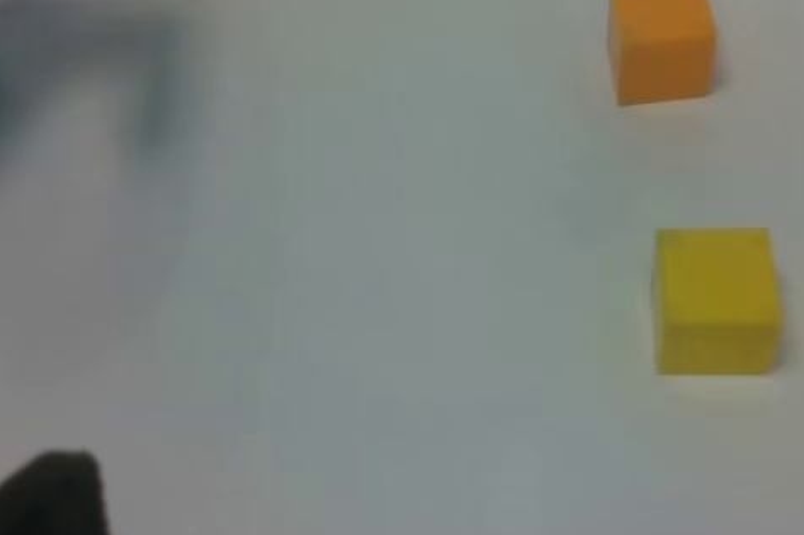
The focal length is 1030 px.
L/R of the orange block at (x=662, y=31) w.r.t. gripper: Right
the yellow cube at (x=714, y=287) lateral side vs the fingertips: Right
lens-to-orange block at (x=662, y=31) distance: 42.1 cm
